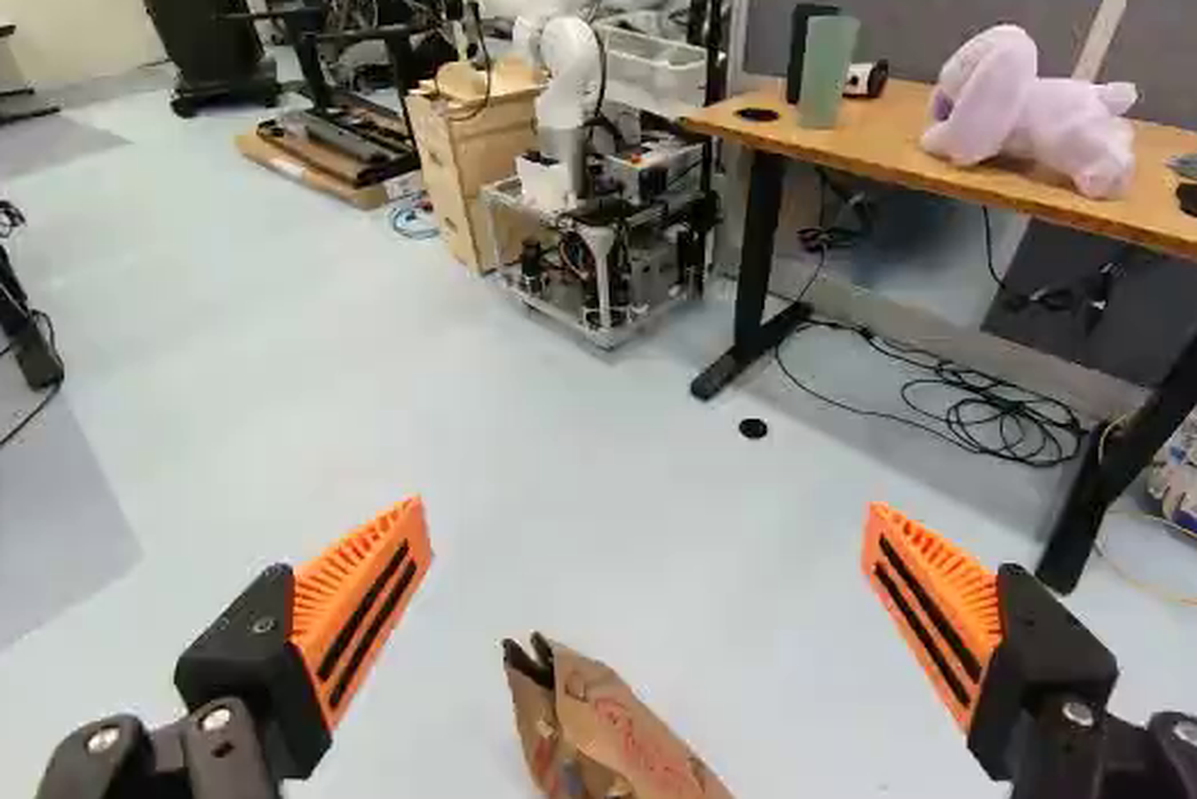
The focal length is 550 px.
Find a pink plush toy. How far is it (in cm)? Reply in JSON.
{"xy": [994, 108], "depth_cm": 80.8}
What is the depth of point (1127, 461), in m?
1.084
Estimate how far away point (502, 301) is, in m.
1.880
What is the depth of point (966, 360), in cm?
163.0
